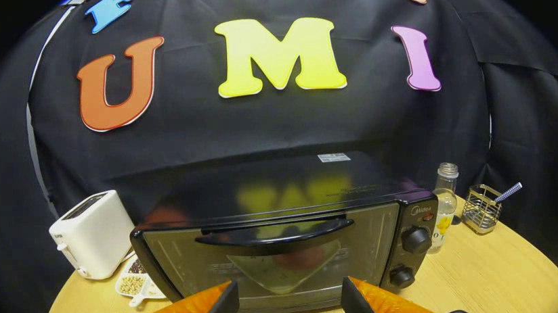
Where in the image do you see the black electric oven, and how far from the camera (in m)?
[280, 243], 0.153 m
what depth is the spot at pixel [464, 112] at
Roughly 0.586 m.
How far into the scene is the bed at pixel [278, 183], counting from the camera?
No bed in this image.
